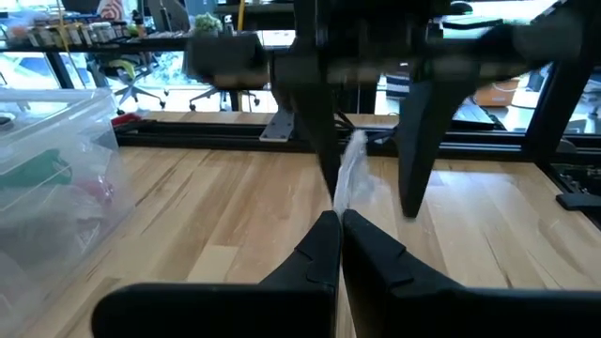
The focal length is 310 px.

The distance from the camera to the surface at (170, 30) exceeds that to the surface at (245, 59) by 174.6 cm.
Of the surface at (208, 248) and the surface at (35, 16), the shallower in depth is the surface at (208, 248).
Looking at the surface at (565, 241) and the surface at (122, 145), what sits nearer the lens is the surface at (565, 241).
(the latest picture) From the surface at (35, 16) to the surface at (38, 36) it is 29.9 cm.
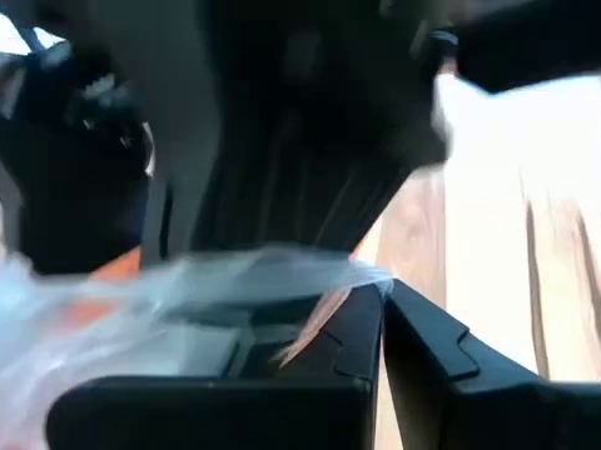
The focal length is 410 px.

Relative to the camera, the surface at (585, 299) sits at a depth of 20.9 cm.
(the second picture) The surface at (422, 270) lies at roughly 24.2 cm from the camera.
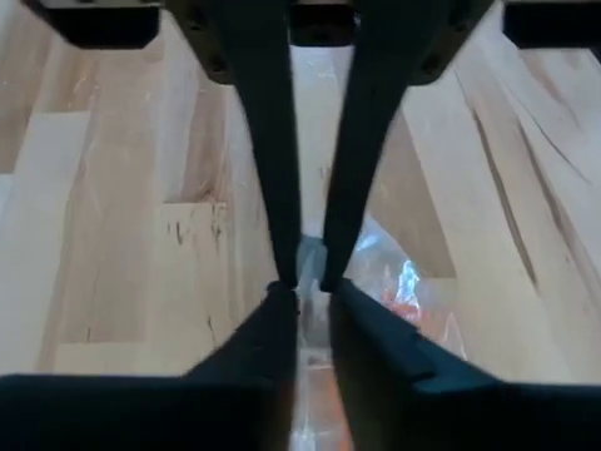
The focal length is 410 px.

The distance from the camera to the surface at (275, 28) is 9.5 cm.
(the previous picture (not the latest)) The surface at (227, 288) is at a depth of 6.7 cm.
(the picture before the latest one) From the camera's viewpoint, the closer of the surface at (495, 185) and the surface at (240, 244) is the surface at (240, 244).
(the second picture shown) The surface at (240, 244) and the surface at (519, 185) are 26.9 cm apart.
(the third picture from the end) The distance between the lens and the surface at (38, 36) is 179.7 cm.
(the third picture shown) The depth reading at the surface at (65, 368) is 18.6 cm.
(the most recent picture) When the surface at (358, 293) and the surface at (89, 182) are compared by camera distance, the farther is the surface at (89, 182).
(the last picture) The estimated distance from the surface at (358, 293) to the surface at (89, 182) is 20.9 cm.
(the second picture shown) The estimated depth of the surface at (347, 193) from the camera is 7.8 cm.
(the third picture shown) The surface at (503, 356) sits 22.1 cm from the camera.
